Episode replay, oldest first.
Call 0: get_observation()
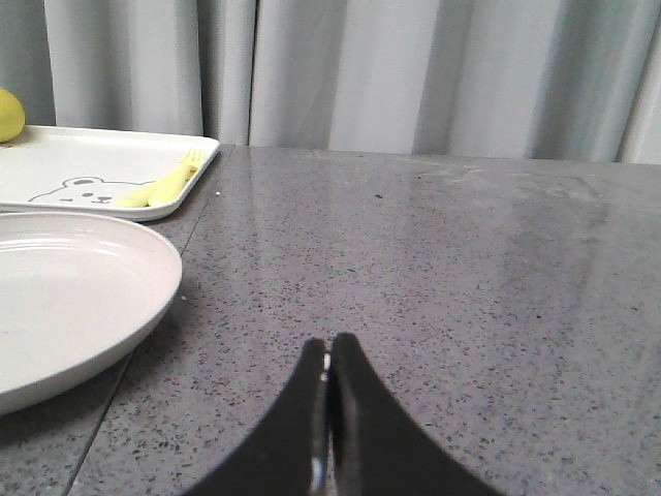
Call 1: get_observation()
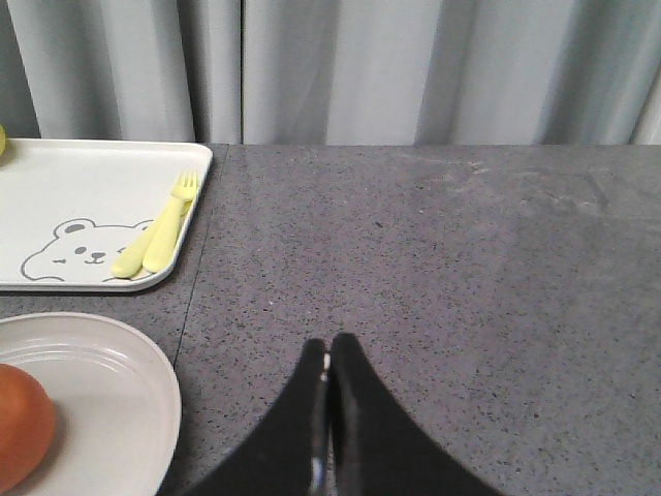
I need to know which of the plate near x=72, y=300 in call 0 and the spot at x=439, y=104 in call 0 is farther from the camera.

The spot at x=439, y=104 in call 0

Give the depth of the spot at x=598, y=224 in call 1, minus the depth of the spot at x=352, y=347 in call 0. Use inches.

16.6 inches

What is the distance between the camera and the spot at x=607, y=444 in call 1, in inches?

Around 12.5 inches

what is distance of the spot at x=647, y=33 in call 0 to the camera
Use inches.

Around 26.2 inches

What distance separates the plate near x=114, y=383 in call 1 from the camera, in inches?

Around 13.3 inches

